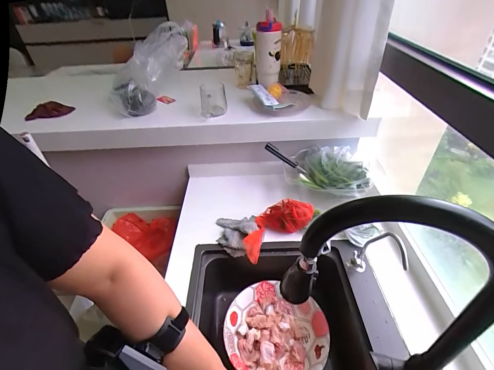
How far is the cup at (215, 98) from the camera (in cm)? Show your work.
Opposite edges: (213, 82), (213, 117)
Physical size ≈ 10.9 cm
Apparent size = 117 - 82 = 35 px
Focal length ≈ 270 px
Distance = focal length × physical size / apparent size = 270 × 10.9 / 35 = 84.1 cm
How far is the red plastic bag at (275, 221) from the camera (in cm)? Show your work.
Opposite edges: (245, 253), (311, 204)
Physical size ≈ 22.4 cm
Apparent size = √((311 - 245)² + (253 - 204)²) = 82 px
Distance = focal length × physical size / apparent size = 270 × 22.4 / 82 = 73.8 cm
